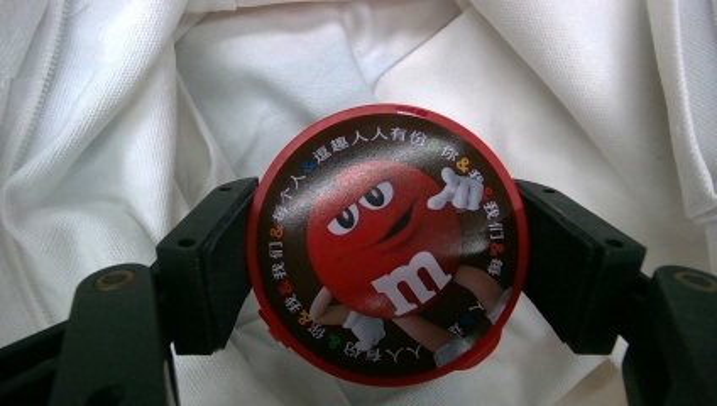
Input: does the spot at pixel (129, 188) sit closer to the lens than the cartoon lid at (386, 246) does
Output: no
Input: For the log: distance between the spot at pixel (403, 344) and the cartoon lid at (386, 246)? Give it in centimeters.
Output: 2.3
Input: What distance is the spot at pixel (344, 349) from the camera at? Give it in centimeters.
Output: 8.4
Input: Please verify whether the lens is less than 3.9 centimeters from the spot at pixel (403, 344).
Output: no
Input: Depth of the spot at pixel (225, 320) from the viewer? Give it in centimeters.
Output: 7.8
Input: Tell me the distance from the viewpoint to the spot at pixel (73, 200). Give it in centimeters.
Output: 11.3
